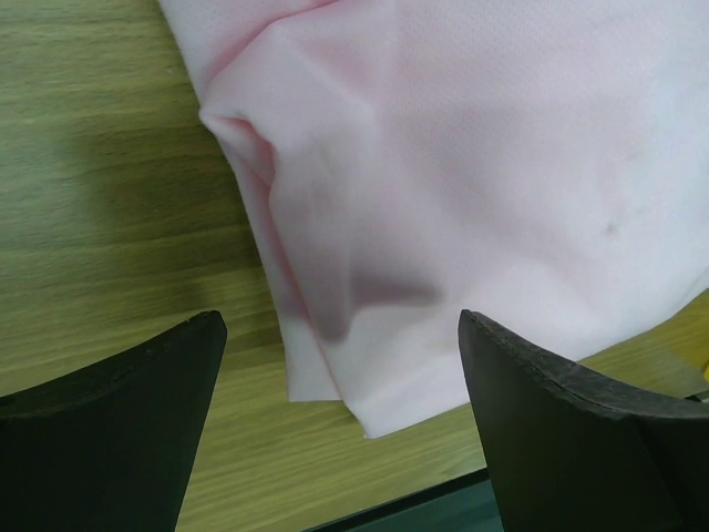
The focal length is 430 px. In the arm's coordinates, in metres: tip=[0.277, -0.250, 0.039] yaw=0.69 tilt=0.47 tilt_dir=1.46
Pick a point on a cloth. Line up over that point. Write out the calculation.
Cloth: at (499, 157)
Where the gripper would land: (340, 319)
Gap right in the image ~ 0.052 m
Gap up in the image ~ 0.052 m
Image right, in the arm's axes = (cos(yaw), sin(yaw)) = (cos(0.69), sin(0.69)) = (0.771, 0.637)
Image up, in the arm's axes = (-sin(yaw), cos(yaw)) = (-0.637, 0.771)
Move = gap right * image right + gap up * image up = 0.052 * (0.771, 0.637) + 0.052 * (-0.637, 0.771) = (0.007, 0.073) m
Goal = tip + move = (0.277, -0.250) + (0.007, 0.073) = (0.284, -0.177) m
Distance to move = sqrt(0.007**2 + 0.073**2) = 0.073 m
Already lined up (within 0.02 m)? 0.073 >= 0.02, so no
